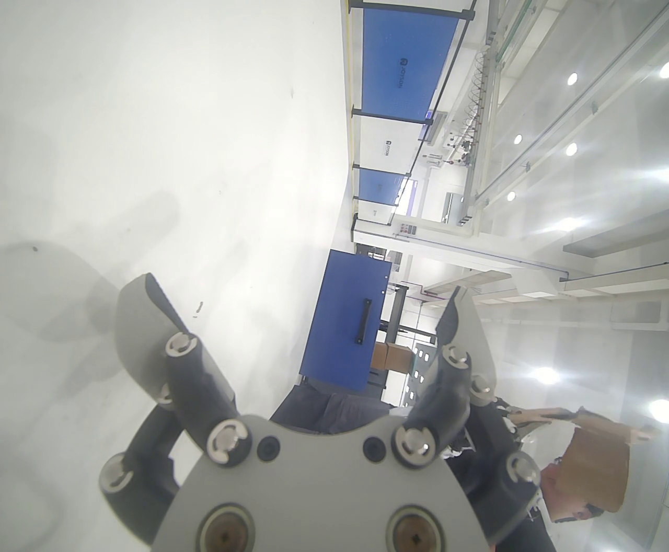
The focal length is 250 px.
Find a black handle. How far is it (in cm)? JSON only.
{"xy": [368, 301], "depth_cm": 77.1}
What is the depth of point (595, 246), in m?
4.468
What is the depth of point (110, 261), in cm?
10.0
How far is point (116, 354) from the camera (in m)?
0.112
